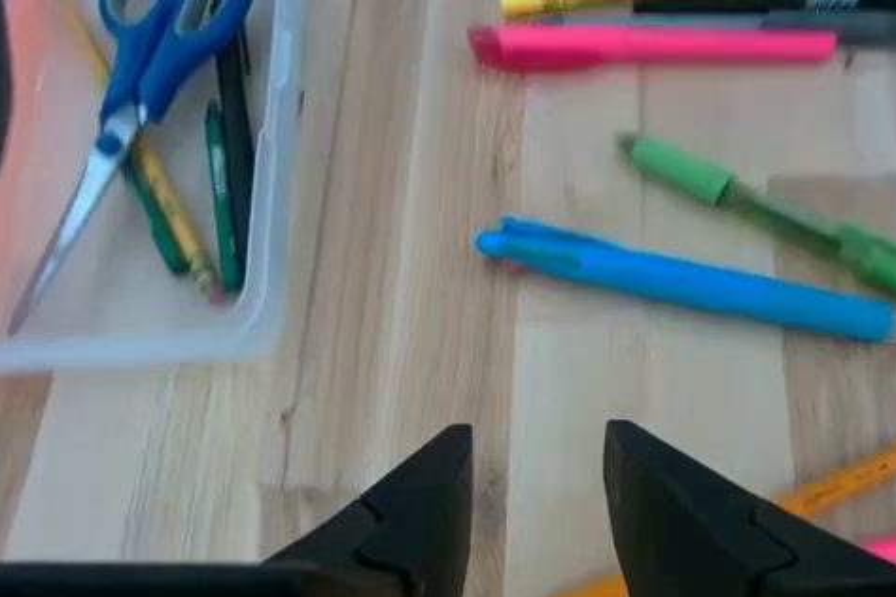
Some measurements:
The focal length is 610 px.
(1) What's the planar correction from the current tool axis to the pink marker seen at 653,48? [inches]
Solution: It's 2.1 in to the right and 3.3 in up.
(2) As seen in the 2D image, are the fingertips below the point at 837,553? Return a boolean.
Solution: False.
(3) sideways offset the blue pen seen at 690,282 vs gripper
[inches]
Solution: Just about 2.2 in to the right.
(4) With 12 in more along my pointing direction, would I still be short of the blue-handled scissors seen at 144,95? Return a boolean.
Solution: false
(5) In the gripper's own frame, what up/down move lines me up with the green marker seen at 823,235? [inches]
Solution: Move the gripper 0.9 in up.
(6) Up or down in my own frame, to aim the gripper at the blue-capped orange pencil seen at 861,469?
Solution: Move down.
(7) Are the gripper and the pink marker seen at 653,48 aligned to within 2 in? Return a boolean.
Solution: false
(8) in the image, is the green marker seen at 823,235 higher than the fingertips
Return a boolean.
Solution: True.
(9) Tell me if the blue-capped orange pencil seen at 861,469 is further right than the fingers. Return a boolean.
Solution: true
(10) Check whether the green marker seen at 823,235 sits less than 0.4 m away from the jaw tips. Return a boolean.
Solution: true
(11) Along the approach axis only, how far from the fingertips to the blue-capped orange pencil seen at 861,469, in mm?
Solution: About 61 mm, forward only.
